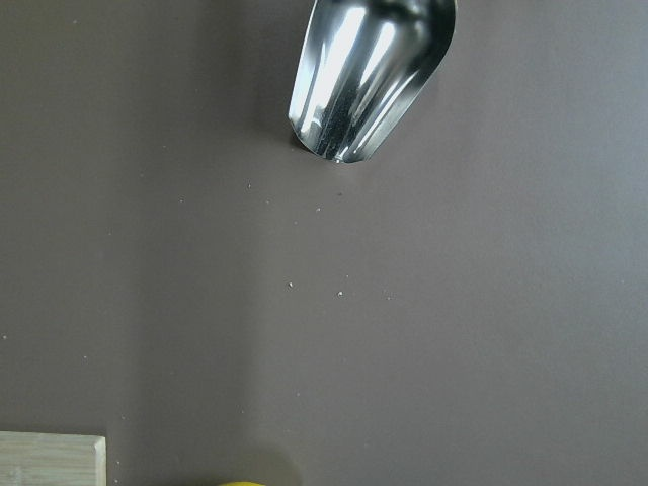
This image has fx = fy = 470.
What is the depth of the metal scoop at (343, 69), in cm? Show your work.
True size ≈ 8.9 cm
Endpoints: (299, 60), (423, 87)
Size in pixels = √((423 − 299)² + (87 − 60)²) = 127 px
Depth = focal length × true size / size in pixels = 470 × 8.9 / 127 = 32.9 cm
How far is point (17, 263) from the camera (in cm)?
36.5
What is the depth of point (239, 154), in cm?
36.1
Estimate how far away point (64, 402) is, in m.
0.371
